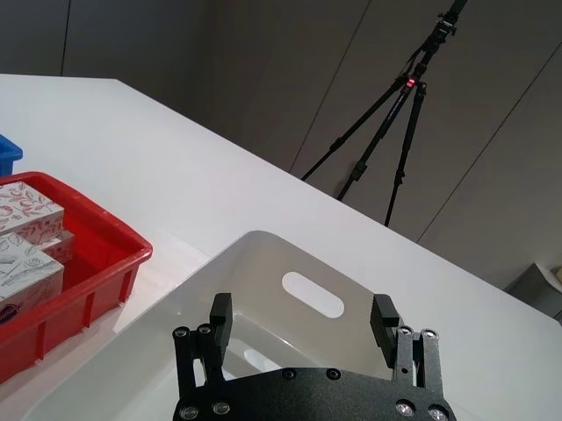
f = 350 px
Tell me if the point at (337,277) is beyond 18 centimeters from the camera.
Yes

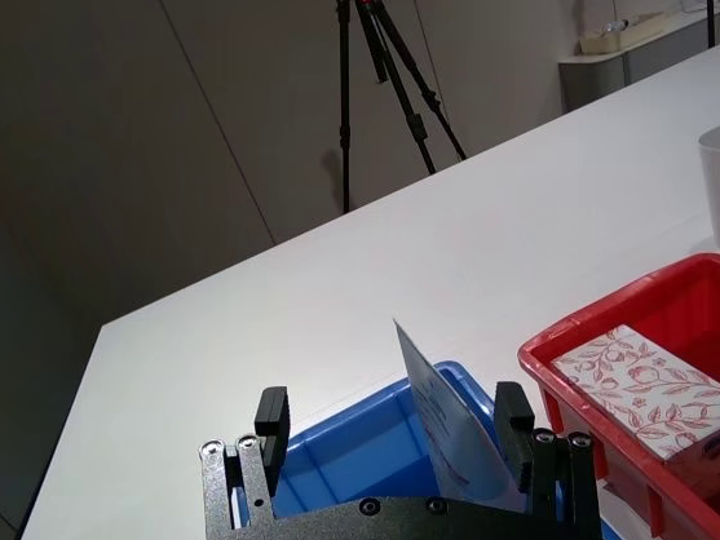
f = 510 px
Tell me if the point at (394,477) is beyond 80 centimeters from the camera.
No

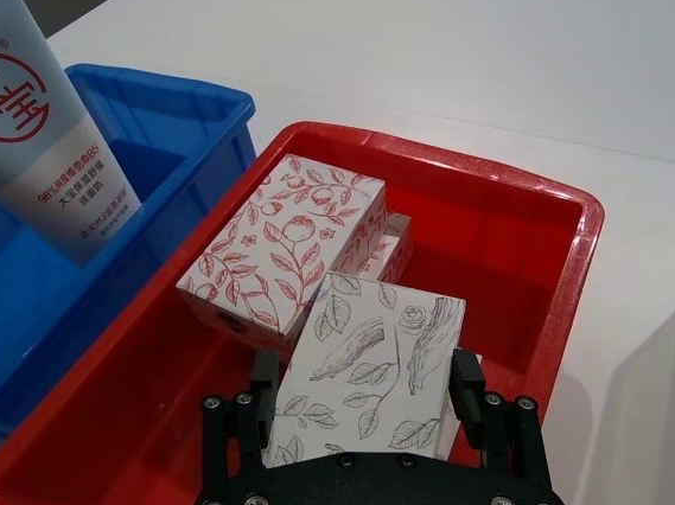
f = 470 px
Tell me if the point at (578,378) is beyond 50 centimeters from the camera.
No

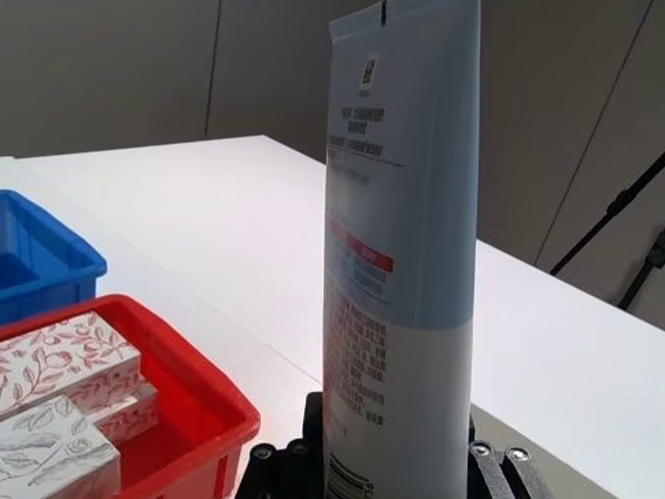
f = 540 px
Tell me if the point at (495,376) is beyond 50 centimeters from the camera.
Yes

